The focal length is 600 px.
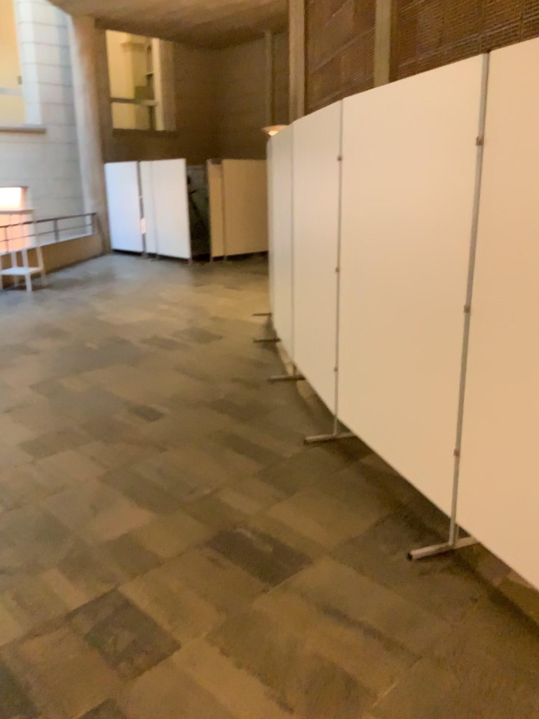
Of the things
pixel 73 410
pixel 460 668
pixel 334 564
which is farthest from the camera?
pixel 73 410

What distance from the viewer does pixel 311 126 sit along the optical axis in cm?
379

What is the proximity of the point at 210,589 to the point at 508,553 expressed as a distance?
1133 millimetres

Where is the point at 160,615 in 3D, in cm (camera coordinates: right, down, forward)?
(-40, 97, 220)

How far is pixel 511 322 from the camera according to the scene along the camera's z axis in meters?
2.10

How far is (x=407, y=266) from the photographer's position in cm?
268

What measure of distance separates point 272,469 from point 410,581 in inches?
44.0

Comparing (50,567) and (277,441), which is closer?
(50,567)

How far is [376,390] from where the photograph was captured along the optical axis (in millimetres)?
3115

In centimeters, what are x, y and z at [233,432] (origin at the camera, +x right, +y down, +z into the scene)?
(-22, 51, 380)

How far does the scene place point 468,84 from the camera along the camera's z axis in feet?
7.04

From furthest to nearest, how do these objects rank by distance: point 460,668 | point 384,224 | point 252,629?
1. point 384,224
2. point 252,629
3. point 460,668

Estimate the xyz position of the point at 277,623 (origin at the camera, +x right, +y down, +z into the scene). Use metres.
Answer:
(0.03, 0.97, 2.15)

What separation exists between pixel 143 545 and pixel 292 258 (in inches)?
90.3

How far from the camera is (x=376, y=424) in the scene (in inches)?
125

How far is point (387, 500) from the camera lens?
2971 mm

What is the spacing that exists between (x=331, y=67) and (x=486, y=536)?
336 centimetres

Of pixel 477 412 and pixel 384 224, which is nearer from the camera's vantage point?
pixel 477 412

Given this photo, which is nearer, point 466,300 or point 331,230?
point 466,300

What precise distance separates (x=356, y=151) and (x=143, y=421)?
2168 mm

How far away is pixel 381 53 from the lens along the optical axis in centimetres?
328

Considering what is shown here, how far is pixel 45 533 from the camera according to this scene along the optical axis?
273 centimetres

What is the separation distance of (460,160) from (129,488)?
2.21m
